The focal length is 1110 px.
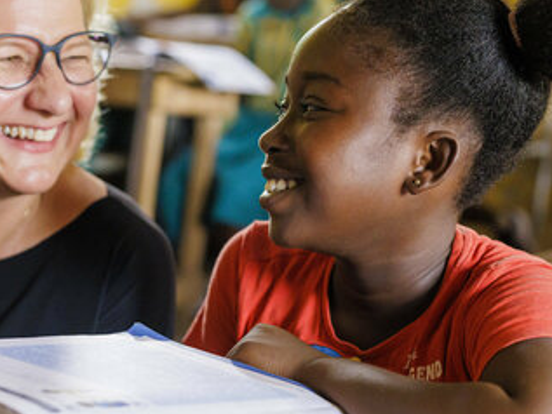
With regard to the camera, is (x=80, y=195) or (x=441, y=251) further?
(x=80, y=195)

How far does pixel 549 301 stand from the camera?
3.30 feet

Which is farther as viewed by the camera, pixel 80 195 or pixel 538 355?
pixel 80 195

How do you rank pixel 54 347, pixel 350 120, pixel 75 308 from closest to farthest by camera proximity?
1. pixel 54 347
2. pixel 350 120
3. pixel 75 308

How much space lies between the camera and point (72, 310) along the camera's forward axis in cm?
149

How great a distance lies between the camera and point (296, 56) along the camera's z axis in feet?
3.81

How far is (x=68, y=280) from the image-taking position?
4.94 feet

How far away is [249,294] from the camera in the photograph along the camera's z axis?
1.24 m

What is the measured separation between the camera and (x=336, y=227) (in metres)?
1.11

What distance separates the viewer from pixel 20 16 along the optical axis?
1.39 m

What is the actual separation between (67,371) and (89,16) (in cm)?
85

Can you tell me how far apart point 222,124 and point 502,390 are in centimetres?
350

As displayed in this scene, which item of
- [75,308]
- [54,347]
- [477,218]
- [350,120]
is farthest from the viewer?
[477,218]

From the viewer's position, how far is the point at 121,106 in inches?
169

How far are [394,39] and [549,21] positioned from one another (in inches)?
6.0

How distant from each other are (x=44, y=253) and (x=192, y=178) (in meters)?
2.83

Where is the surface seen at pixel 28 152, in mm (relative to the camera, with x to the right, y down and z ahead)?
(-317, -70, 1420)

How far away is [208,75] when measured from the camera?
11.9 feet

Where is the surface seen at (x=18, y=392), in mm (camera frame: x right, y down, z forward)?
(-167, 120, 721)

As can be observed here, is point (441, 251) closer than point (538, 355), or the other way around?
point (538, 355)

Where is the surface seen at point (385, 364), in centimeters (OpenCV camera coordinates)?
(11, 16, 111)

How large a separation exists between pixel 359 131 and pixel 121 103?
2.91m

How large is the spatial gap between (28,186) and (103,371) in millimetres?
654
